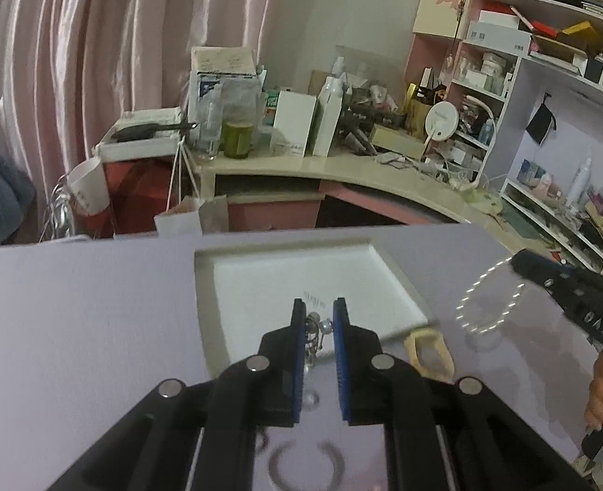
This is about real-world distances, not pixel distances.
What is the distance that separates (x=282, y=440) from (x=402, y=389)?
23.3 cm

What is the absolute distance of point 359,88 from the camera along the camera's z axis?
0.97m

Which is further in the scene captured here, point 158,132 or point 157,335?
point 158,132

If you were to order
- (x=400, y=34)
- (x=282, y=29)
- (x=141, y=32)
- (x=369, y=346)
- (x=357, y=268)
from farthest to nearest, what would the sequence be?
(x=400, y=34), (x=282, y=29), (x=141, y=32), (x=357, y=268), (x=369, y=346)

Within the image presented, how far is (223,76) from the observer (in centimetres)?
69.9

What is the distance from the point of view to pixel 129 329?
0.29 m

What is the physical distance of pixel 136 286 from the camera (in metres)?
0.35

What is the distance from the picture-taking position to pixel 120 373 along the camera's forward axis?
24.5 cm

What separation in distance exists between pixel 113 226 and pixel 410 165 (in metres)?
1.01

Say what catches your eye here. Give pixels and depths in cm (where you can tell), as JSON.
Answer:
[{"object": "pearl bracelet", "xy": [491, 300]}, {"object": "small silver earring", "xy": [314, 330]}, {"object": "tray", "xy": [209, 302], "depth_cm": 35.0}, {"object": "ring", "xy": [305, 470]}]

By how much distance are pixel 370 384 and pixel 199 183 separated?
0.72 m

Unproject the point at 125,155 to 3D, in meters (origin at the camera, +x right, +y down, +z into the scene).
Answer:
(-0.406, -0.201, 0.544)

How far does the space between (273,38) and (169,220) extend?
0.76 metres

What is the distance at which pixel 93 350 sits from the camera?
255mm

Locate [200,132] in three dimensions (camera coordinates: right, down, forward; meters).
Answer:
(-0.270, -0.295, 0.684)

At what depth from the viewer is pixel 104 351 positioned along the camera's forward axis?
25.9 centimetres

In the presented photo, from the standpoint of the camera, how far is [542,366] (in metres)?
0.32

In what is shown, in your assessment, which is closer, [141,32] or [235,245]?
[235,245]
